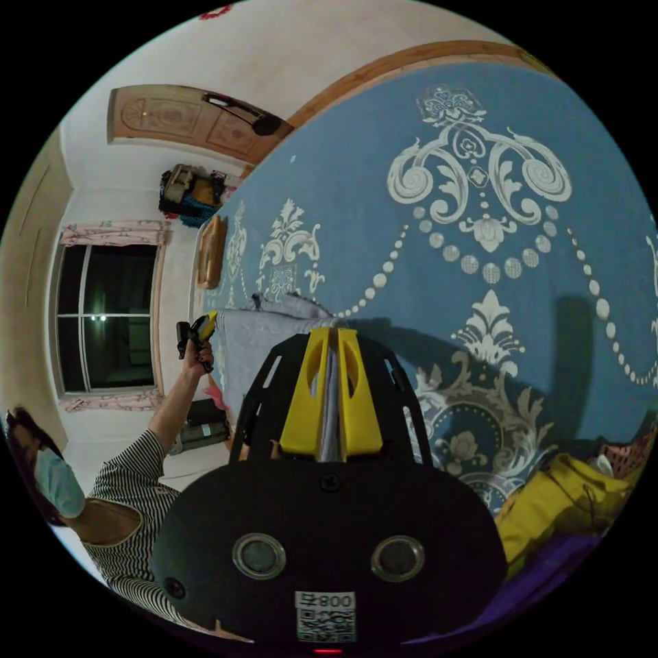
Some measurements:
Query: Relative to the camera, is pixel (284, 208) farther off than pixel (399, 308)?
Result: yes
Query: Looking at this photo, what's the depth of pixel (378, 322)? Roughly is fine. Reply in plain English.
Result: The depth is 236 mm.
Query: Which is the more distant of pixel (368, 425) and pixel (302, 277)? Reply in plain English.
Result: pixel (302, 277)
